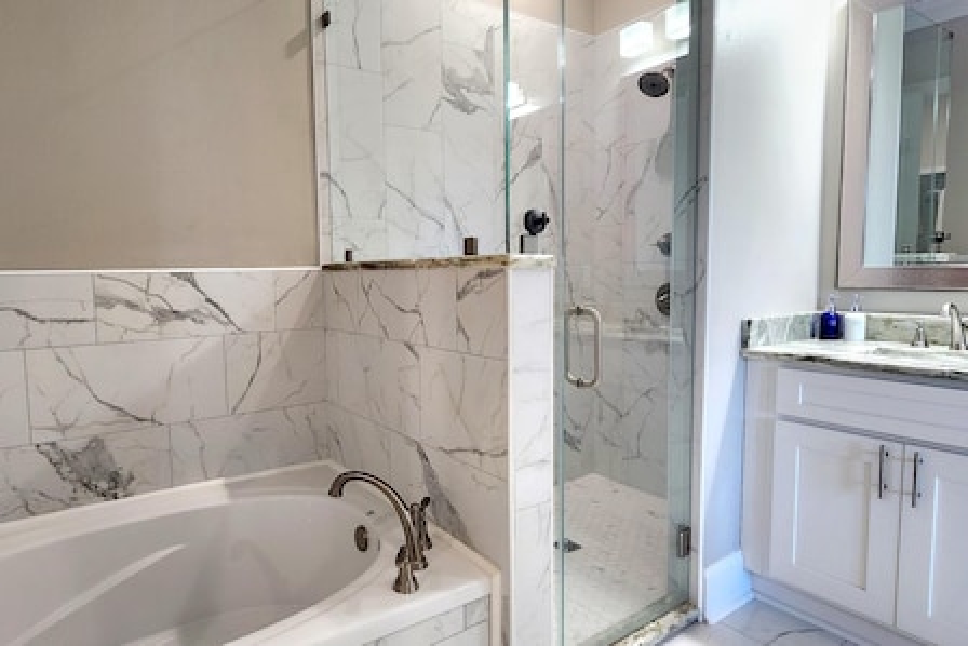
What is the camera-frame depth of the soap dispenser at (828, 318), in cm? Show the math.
Edge pixels: (832, 295), (830, 340)
True size across the line of sight ≈ 16.6 cm
Size in the image = √((832 − 830)² + (340 − 295)²) = 45 px
Focal length ≈ 570 px
Distance = focal length × true size / size in the image = 570 × 16.6 / 45 = 210.3 cm
